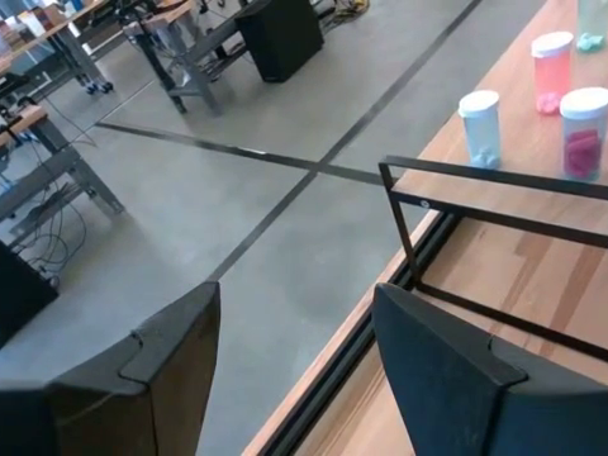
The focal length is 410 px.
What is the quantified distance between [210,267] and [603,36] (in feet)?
6.001

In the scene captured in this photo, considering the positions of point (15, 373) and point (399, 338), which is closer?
point (399, 338)

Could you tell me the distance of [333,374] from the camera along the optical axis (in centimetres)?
41.0

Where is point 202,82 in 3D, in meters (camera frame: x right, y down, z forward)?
(-0.847, -1.199, 3.332)

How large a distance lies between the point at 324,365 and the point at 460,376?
36.8 centimetres

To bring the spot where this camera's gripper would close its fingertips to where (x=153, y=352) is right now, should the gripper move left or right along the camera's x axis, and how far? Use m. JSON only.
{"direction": "left", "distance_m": 0.025}

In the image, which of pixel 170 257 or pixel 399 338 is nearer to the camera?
pixel 399 338

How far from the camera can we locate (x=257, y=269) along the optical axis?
190.9cm

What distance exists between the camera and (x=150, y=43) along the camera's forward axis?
3.661 m

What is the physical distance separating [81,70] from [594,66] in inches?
195.06

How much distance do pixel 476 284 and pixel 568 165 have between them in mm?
174

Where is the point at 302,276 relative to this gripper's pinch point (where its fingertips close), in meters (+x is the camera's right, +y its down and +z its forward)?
(-0.013, 0.191, 1.669)

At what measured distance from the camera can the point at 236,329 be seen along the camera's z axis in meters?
1.699

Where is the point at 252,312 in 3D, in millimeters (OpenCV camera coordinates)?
(-222, 359, 1737)

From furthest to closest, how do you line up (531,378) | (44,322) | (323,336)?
(44,322)
(323,336)
(531,378)

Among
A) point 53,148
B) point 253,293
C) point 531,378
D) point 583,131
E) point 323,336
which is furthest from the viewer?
point 53,148

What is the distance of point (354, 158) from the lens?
2.248 metres

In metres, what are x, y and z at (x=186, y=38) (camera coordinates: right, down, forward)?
(-0.996, -1.604, 3.397)

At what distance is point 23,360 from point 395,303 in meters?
2.551

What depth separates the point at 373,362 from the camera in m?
0.417

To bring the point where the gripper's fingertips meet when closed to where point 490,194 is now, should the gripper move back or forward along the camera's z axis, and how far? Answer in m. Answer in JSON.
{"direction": "forward", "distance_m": 0.215}

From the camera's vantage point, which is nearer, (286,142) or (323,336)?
(323,336)

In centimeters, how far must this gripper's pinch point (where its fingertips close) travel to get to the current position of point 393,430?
30.9

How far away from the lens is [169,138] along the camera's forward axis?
3452mm

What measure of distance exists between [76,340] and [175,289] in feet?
1.922

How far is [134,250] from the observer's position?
2399mm

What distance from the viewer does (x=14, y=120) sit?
6.692ft
